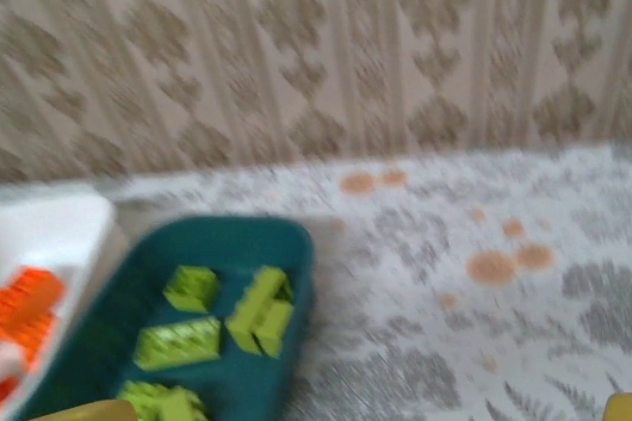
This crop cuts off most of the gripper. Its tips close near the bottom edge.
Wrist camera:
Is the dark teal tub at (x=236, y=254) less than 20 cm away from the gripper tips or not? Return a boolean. false
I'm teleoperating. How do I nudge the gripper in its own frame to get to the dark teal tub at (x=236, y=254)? left by 11.6 cm, then down by 11.9 cm, then forward by 31.2 cm
